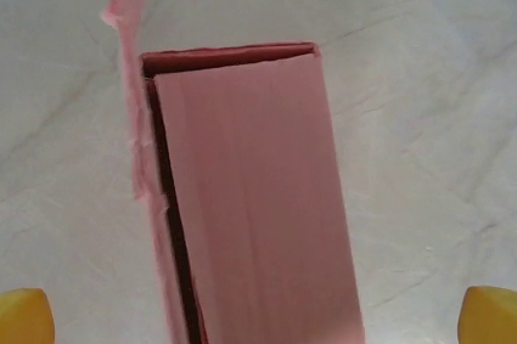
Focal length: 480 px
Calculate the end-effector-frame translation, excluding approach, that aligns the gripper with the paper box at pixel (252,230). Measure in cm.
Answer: 0.0 cm to the left; 0.9 cm up.
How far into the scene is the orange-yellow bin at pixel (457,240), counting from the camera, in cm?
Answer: Orange-yellow bin not found.
